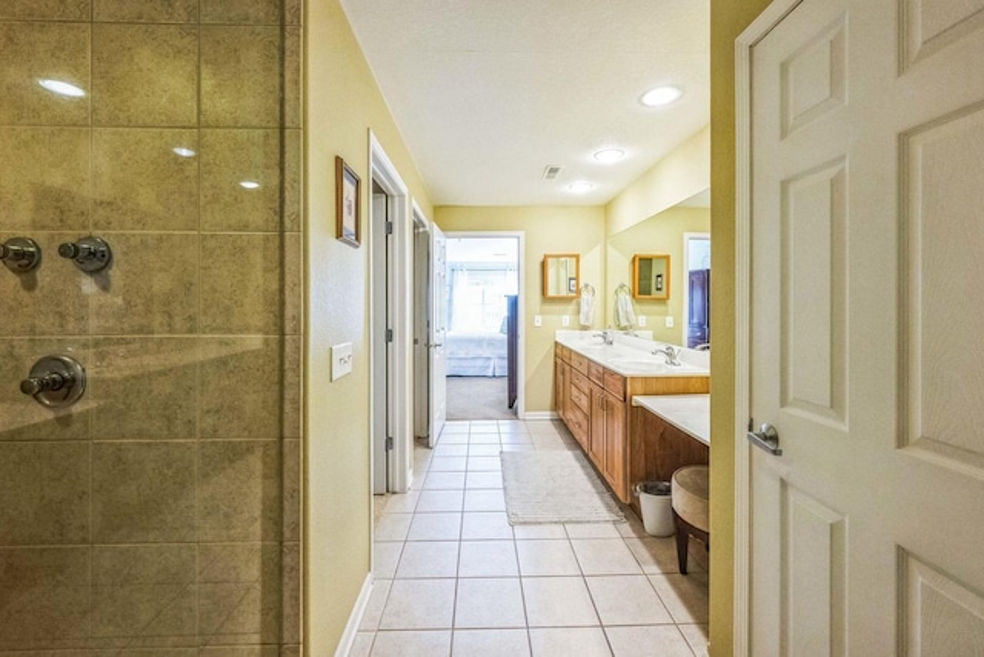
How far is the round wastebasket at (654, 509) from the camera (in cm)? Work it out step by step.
Edge pixels: (652, 481), (657, 537)
True span ≈ 30.6 cm
Span in the image = √((657 − 652)² + (537 − 481)²) = 56 px
Focal length ≈ 420 px
Depth = focal length × true span ÷ span in the image = 420 × 30.6 ÷ 56 = 229.5 cm
